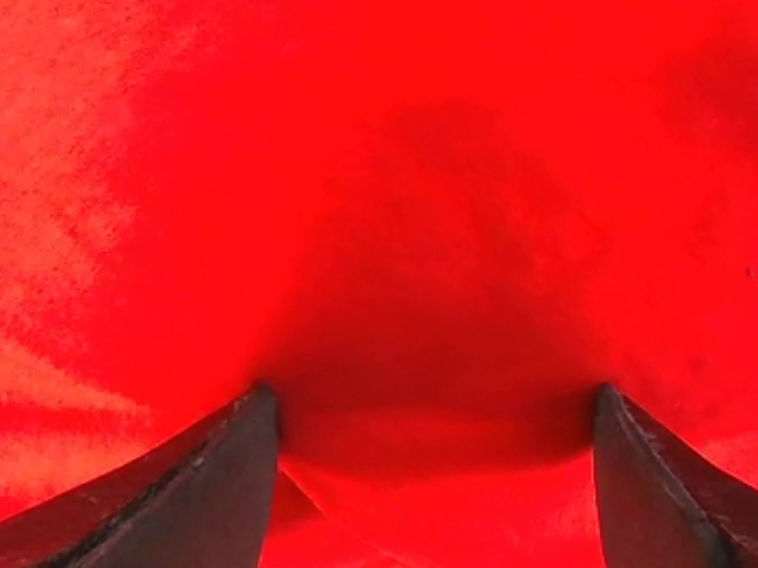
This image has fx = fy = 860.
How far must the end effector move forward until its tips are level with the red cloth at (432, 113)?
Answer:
0.9 in.
